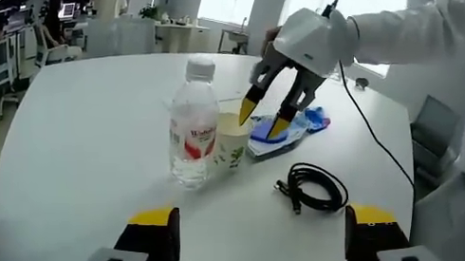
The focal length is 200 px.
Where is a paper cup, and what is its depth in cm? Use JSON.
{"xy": [232, 137], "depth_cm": 27.3}
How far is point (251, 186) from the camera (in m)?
0.304
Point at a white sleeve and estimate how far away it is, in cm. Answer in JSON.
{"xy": [391, 40], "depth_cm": 23.2}
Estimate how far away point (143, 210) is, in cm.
20.4
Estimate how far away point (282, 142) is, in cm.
42.9
